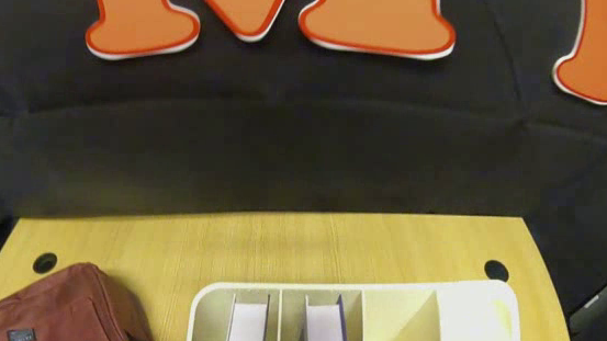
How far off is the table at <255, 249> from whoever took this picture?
roughly 56.7 cm
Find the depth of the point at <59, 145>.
roughly 40.8 cm
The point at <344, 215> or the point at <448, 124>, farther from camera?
the point at <344, 215>
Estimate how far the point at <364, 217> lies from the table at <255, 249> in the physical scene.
roughly 21.1 cm
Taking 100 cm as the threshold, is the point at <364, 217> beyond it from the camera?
no
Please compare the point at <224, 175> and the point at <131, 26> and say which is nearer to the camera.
the point at <131, 26>
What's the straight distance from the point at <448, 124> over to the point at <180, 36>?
roughly 31.5 cm
